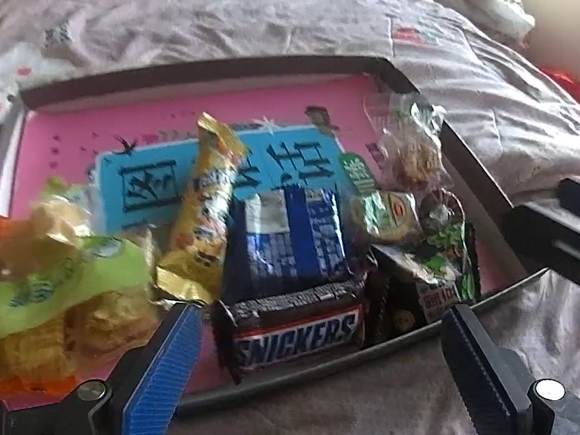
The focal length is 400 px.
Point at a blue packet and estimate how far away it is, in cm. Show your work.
Position in the image: (285, 232)
Endpoints: (229, 248), (342, 231)
Size in the image = sqrt((342 - 229)^2 + (248 - 231)^2) = 114 px
Physical size ≈ 5.5 cm
Distance = focal length * physical size / size in the image = 400 * 5.5 / 114 = 19.3 cm
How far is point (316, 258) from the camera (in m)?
0.186
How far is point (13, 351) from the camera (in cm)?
11.7
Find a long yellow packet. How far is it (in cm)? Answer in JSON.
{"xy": [188, 274], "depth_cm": 17.1}
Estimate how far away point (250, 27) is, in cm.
40.7
